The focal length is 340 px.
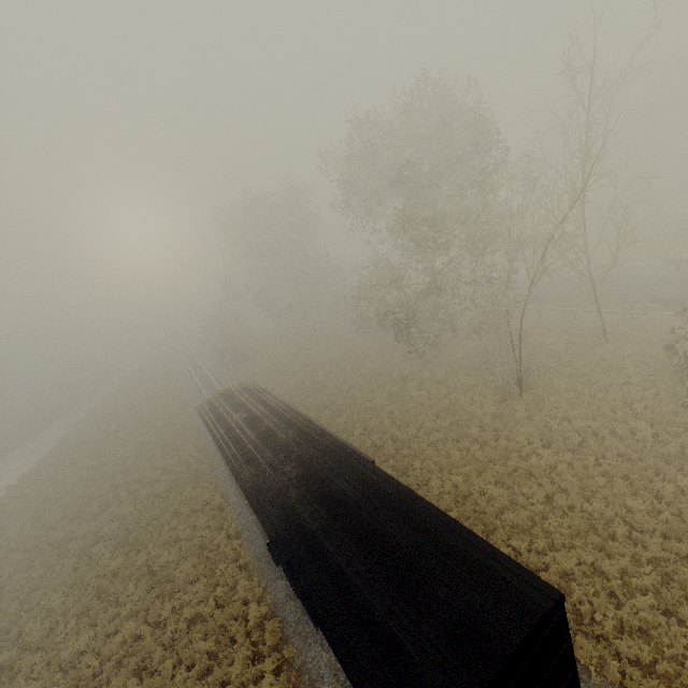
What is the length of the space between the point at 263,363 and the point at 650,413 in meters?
34.8

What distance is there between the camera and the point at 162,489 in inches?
896

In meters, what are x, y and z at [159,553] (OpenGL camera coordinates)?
(-9.41, -10.67, -17.56)

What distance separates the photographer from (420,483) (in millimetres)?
16062

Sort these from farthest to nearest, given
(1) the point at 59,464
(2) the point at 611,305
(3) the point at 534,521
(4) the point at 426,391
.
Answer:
(1) the point at 59,464 → (2) the point at 611,305 → (4) the point at 426,391 → (3) the point at 534,521

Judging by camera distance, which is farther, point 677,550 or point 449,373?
point 449,373

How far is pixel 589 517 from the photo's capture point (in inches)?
481

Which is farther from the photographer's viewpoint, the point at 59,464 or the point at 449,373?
the point at 59,464

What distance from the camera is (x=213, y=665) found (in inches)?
471

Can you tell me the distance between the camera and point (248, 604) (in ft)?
43.7

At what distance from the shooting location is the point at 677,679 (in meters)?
7.88

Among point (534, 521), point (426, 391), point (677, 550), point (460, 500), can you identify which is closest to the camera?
point (677, 550)

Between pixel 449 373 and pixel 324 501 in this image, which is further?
pixel 449 373

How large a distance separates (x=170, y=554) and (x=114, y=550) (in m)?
5.00

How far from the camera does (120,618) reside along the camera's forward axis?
580 inches

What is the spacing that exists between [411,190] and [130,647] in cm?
2621

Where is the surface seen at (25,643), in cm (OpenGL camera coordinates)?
(-1412, -1326, -1523)

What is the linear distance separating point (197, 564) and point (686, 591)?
17834 mm

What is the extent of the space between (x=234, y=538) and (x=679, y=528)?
57.1ft

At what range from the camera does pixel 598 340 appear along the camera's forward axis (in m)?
21.6
